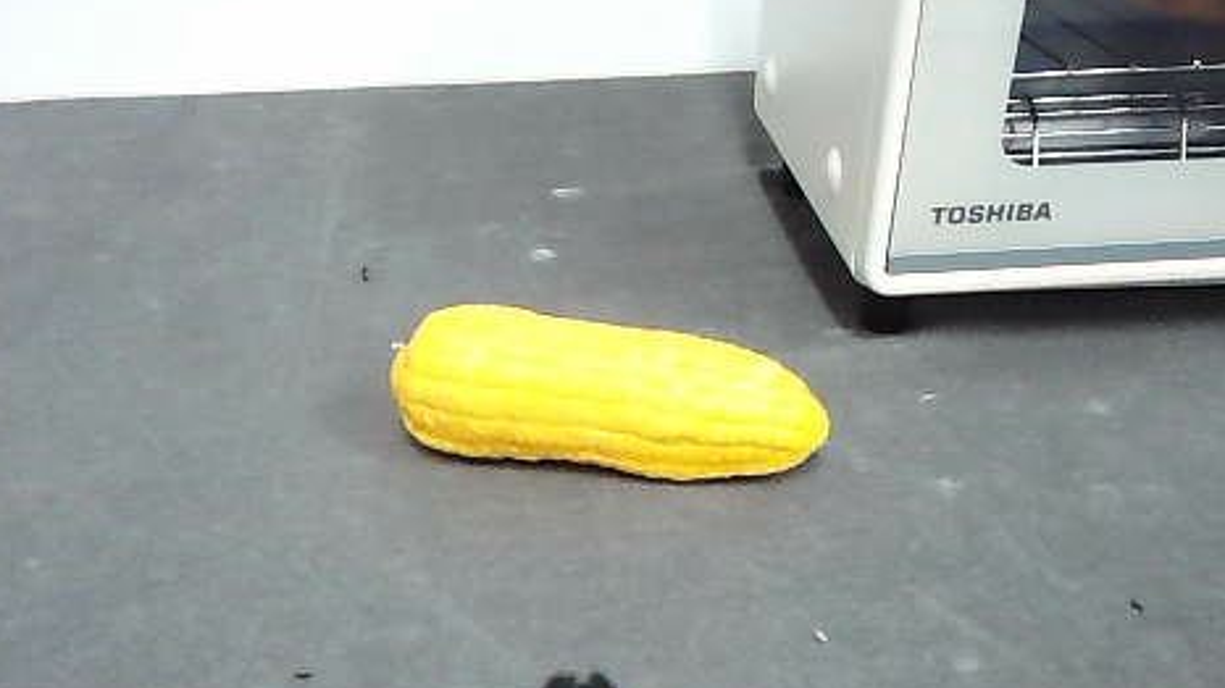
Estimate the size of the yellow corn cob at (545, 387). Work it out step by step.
Physical size ≈ 13.4 cm
Endpoints: (392, 370), (825, 420)
Apparent size = √((825 - 392)² + (420 - 370)²) = 436 px
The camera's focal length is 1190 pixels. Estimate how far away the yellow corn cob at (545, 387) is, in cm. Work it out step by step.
Depth = focal length · physical size / apparent size = 1190 · 13.4 / 436 = 36.6 cm
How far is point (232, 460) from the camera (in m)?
0.38
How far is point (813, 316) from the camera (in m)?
0.46
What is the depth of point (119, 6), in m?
0.69
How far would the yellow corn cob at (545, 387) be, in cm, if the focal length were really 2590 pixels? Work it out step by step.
Depth = focal length · physical size / apparent size = 2590 · 13.4 / 436 = 79.6 cm
